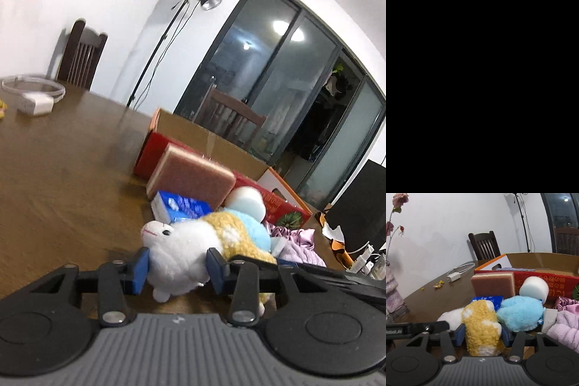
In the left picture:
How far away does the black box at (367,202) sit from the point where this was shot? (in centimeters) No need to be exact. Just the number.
61
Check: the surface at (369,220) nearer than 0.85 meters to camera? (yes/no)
Yes
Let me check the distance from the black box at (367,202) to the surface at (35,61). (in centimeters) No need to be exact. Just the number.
122
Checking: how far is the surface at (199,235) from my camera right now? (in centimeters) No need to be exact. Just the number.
16
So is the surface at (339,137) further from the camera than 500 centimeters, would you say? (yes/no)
No
